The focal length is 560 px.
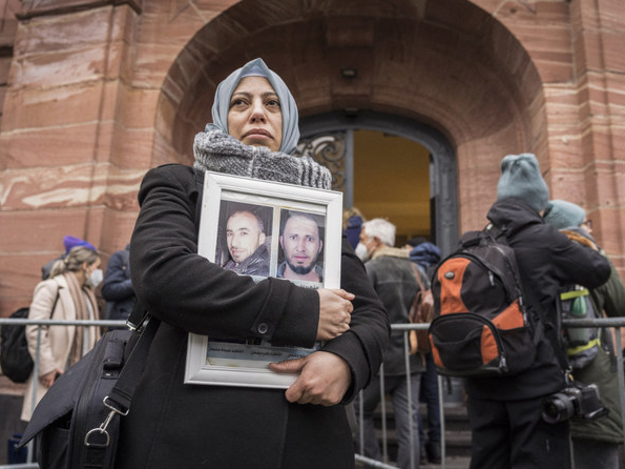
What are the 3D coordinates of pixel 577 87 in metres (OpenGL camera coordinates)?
(2.79, 1.54, -5.88)

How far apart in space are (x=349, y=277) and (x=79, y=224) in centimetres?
494

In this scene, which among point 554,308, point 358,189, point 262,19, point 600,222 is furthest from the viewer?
point 358,189

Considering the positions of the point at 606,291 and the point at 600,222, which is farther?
the point at 600,222

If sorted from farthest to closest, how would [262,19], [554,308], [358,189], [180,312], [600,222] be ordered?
[358,189] → [262,19] → [600,222] → [554,308] → [180,312]

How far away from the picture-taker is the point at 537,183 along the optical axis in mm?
2948

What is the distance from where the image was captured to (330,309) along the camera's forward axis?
1.21 meters

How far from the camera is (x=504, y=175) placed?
10.0ft

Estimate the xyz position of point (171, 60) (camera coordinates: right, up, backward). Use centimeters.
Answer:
(-158, 195, -633)

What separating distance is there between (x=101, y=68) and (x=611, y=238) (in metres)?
5.49

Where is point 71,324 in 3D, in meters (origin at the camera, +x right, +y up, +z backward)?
(-1.51, -0.56, -3.55)

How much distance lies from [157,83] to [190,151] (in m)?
1.06

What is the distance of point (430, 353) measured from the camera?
15.6 feet

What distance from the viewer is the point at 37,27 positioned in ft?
21.2

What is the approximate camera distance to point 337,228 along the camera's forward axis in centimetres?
128

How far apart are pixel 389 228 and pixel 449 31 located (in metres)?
3.34

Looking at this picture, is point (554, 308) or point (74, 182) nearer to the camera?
point (554, 308)

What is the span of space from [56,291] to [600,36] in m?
5.72

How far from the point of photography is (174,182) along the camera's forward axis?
1328 mm

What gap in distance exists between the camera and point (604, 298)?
3.41 meters

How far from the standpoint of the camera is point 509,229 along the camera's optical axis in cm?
281

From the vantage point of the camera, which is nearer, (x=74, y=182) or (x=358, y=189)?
(x=74, y=182)

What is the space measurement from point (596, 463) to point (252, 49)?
5961mm
